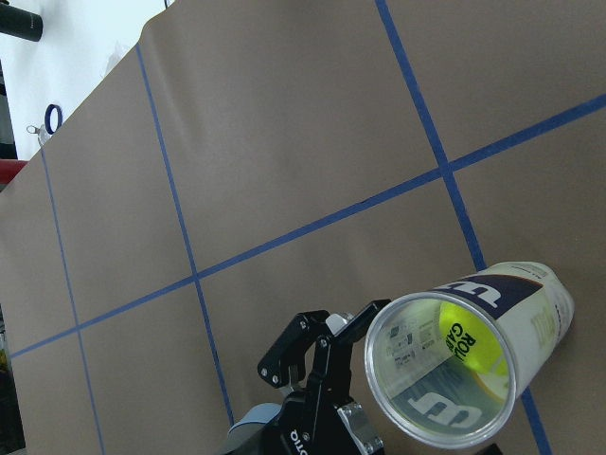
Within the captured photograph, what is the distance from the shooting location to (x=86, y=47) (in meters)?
1.012

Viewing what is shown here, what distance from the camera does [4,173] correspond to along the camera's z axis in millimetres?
1104

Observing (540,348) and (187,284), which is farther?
(187,284)

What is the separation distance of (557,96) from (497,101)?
47 mm

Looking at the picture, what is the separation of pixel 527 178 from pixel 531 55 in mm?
104

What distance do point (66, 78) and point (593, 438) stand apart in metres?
1.219

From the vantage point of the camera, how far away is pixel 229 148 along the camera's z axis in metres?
0.595

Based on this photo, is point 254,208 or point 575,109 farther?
point 254,208

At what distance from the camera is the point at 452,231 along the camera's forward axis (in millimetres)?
418

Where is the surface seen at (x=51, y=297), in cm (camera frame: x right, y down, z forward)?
(-55.5, 15.7, 96.1)

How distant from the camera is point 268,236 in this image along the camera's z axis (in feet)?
1.845

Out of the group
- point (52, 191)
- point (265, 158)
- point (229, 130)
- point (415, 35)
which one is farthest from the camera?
point (52, 191)

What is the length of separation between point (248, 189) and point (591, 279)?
1.284 feet

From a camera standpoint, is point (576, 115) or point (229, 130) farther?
point (229, 130)

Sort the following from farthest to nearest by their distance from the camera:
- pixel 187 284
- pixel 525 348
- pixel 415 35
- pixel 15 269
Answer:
pixel 15 269 > pixel 187 284 > pixel 415 35 > pixel 525 348

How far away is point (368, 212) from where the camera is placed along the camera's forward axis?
0.472 metres

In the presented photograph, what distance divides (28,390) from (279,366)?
1.051 m

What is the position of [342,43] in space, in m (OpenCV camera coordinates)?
(0.043, -0.201, 0.480)

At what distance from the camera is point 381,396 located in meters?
0.262

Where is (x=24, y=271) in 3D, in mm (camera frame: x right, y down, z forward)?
(-669, 109, 1044)

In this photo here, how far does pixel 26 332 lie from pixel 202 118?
80.2cm

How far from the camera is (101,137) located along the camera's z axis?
0.793 m

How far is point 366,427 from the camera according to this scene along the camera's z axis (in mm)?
278
